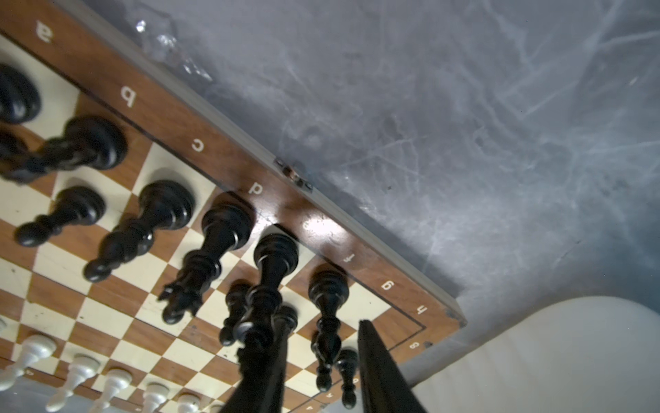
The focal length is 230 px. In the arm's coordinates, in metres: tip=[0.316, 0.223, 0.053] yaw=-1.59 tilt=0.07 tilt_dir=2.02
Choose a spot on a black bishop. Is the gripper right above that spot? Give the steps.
Black bishop: at (328, 286)
Where the gripper would land: (320, 325)
Error right in the picture ≈ 0.004 m
Error up in the picture ≈ 0.005 m
Picture right, in the arm's axes = (cos(yaw), sin(yaw)) = (cos(-1.59), sin(-1.59)) = (-0.019, -1.000)
Picture up, in the arm's axes = (-sin(yaw), cos(yaw)) = (1.000, -0.019)
Move = error right × picture right + error up × picture up = 0.004 × (-0.019, -1.000) + 0.005 × (1.000, -0.019) = (0.005, -0.004) m
Target = tip + move = (0.316, 0.223) + (0.005, -0.004) = (0.321, 0.219) m
Distance to move = √(0.005² + (-0.004)²) = 0.006 m
Lined up (within 0.02 m)? 0.006 < 0.02, so yes
